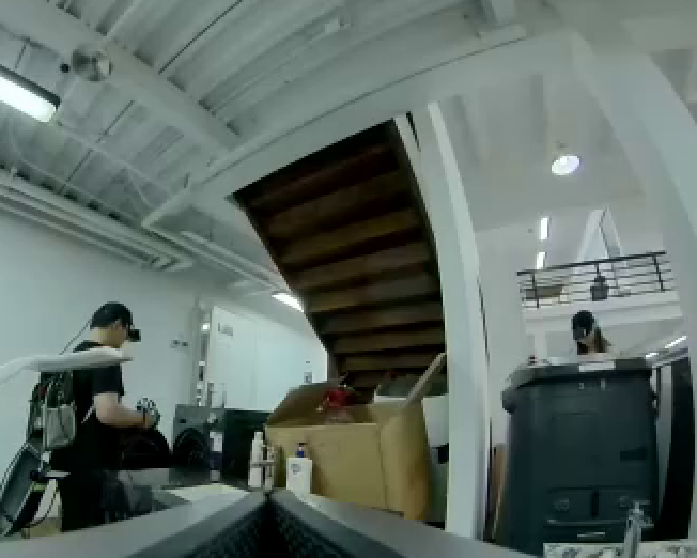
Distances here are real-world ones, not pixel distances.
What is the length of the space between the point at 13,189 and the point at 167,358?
208.6 cm

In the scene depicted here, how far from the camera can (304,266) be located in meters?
2.761

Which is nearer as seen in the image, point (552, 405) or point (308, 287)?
point (552, 405)

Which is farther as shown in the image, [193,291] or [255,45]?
[193,291]

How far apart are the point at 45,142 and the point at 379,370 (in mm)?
3469

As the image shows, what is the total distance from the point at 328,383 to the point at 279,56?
171.1 cm

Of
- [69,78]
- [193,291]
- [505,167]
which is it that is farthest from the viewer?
[505,167]

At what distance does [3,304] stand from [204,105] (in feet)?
7.027

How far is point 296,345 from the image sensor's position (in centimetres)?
468.1

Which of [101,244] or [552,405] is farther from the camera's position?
[101,244]

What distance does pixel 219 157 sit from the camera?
197.6 cm

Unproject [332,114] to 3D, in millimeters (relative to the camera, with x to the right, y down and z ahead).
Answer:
(-60, -885, 1711)

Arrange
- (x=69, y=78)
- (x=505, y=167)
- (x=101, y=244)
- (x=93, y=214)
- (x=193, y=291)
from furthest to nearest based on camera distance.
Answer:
1. (x=505, y=167)
2. (x=193, y=291)
3. (x=101, y=244)
4. (x=93, y=214)
5. (x=69, y=78)

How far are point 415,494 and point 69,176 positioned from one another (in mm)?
3187

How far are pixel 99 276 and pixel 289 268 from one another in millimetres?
1781

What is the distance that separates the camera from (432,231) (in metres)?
2.263

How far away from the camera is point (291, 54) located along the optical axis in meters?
1.601

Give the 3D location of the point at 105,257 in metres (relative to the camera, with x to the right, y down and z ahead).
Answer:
(-2.235, -0.285, 2.518)

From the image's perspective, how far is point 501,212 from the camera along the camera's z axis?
18.847ft

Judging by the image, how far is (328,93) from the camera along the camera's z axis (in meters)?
1.679

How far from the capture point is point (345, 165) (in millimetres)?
2124

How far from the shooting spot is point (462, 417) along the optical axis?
1105 mm

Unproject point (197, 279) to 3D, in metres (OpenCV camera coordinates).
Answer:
(-1.697, -0.040, 3.432)
